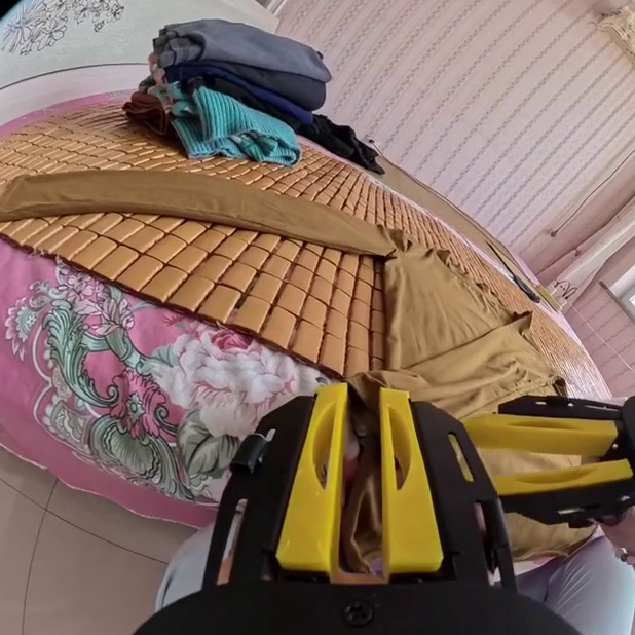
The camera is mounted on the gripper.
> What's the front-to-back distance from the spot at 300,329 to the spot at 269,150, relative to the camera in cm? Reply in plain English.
Around 30.4 cm deeper.
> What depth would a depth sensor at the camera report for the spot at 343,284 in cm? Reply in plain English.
Roughly 36.3 cm from the viewpoint.
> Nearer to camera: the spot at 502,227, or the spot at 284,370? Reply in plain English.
I'd say the spot at 284,370.
